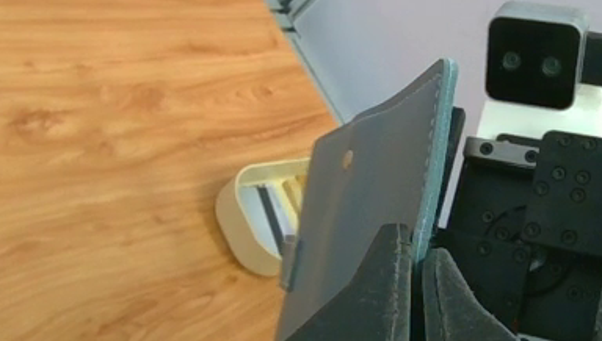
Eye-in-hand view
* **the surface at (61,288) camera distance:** 0.536 m
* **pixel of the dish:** (248,227)
